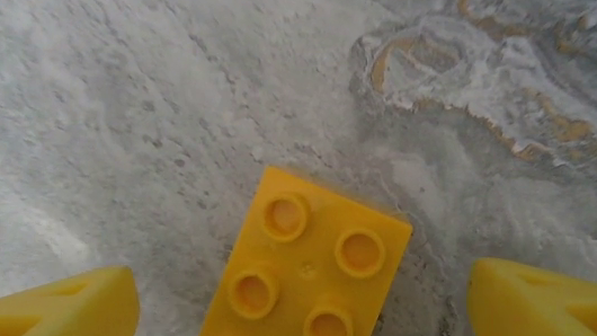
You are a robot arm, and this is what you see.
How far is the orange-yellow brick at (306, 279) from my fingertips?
0.8 cm
